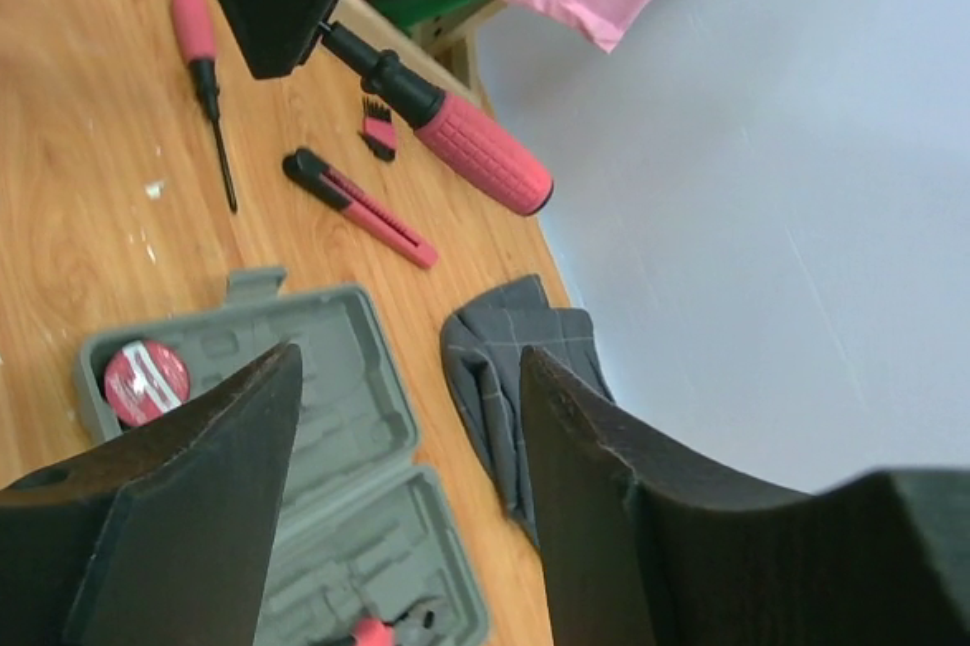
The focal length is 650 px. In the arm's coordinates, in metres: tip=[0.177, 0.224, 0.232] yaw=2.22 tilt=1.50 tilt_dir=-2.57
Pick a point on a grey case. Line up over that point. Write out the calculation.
Grey case: pixel (369, 544)
Where the gripper would land: (26, 514)
Gap right in the image ~ 0.185 m
Gap up in the image ~ 0.015 m (as if seen from straight overhead; perspective puts the point's pixel below the landing spot)
Image right, in the arm's axes = (cos(yaw), sin(yaw)) = (cos(2.22), sin(2.22)) = (-0.605, 0.797)
Image up, in the arm's axes = (-sin(yaw), cos(yaw)) = (-0.797, -0.605)
Move = gap right * image right + gap up * image up = 0.185 * (-0.605, 0.797) + 0.015 * (-0.797, -0.605) = (-0.124, 0.138) m
Target = tip + move = (0.177, 0.224) + (-0.124, 0.138) = (0.053, 0.362) m
Distance to move = sqrt((-0.124)**2 + 0.138**2) = 0.186 m
Already lined up (within 0.02 m)? 0.186 >= 0.02, so no
